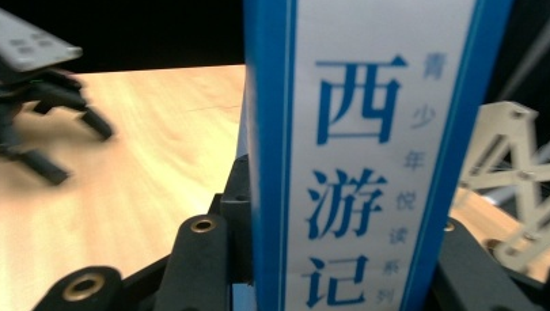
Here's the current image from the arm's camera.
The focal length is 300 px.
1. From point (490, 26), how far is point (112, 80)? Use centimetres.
53.3 centimetres.
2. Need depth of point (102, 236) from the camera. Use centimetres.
25.8 centimetres.
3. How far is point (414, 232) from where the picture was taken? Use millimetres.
54 millimetres.
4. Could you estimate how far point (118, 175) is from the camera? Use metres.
0.319 metres.
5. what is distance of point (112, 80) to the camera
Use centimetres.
47.4 centimetres.
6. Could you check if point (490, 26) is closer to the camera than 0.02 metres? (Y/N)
N.
